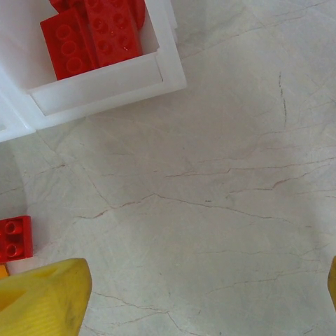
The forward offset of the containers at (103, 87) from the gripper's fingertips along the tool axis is 0.127 m.
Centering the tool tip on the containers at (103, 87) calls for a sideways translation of 0.073 m left.
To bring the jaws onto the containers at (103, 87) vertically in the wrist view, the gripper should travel 0.039 m up.
